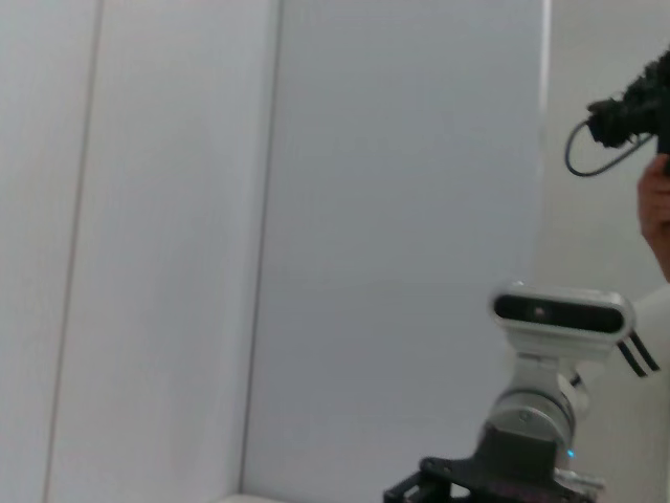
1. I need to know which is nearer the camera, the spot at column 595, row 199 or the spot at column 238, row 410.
The spot at column 238, row 410.
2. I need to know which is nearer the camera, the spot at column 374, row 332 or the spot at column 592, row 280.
The spot at column 374, row 332.
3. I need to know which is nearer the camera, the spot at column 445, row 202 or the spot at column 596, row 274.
The spot at column 445, row 202.
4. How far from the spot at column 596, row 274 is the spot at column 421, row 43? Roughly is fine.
0.76 m.
